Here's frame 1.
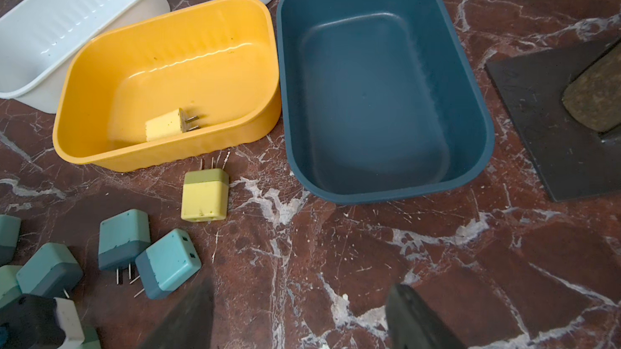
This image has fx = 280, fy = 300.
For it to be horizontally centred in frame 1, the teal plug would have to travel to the right.
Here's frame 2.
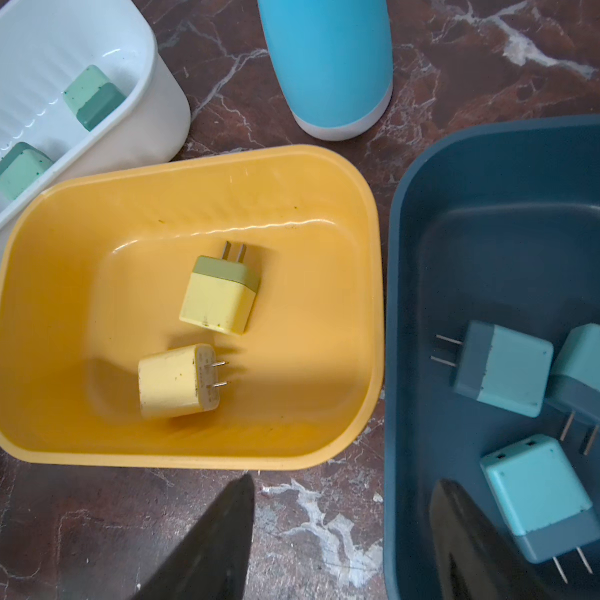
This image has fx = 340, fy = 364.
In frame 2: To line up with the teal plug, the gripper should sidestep right.
